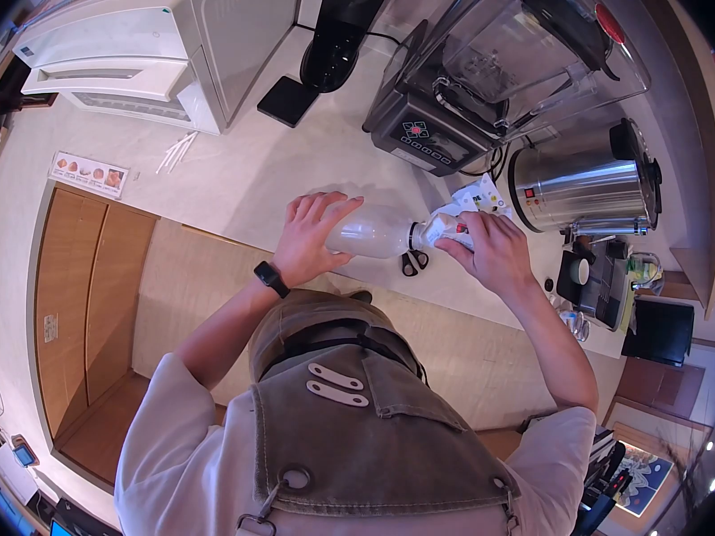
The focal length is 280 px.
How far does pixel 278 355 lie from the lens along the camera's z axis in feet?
1.323

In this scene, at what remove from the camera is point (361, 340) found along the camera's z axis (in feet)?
1.324

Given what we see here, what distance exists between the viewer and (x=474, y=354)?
69.63 inches

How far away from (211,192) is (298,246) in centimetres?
23.4

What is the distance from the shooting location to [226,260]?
4.233ft

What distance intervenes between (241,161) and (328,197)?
218mm

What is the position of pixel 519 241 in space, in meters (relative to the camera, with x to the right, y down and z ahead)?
(0.215, -0.035, 0.319)

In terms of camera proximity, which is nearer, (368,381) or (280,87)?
(368,381)

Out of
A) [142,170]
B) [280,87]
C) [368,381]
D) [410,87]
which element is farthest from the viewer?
[280,87]

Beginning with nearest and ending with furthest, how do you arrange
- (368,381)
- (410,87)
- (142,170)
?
1. (368,381)
2. (410,87)
3. (142,170)

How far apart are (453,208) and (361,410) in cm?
41.8

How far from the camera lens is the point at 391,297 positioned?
1.556 m

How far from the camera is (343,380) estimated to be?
0.284 meters

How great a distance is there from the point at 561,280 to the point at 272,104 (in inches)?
39.25

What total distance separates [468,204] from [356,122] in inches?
11.49

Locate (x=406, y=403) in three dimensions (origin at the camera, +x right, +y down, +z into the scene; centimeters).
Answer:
(5.1, 13.7, 25.2)

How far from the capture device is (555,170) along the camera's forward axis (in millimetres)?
507

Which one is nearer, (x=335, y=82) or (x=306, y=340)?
(x=306, y=340)

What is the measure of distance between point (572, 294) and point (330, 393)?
3.089ft

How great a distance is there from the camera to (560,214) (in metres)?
0.565

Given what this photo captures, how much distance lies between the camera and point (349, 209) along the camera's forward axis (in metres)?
0.393

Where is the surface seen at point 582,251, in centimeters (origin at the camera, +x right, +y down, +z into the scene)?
(55.0, -4.1, 50.5)
